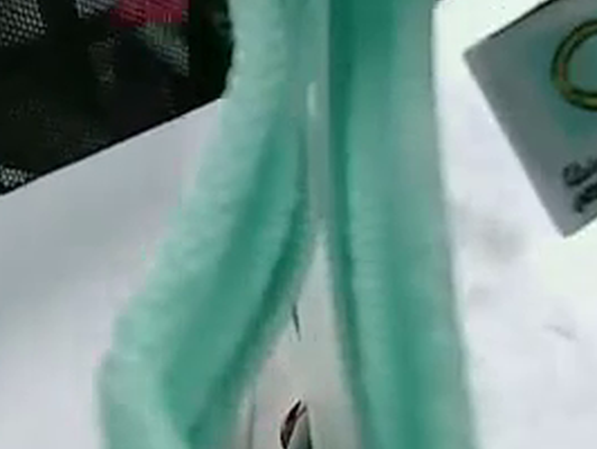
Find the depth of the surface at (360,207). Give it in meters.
About 0.095 m.

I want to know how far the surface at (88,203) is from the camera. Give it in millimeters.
About 477 mm.

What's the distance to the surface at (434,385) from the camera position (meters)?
About 0.088 m.

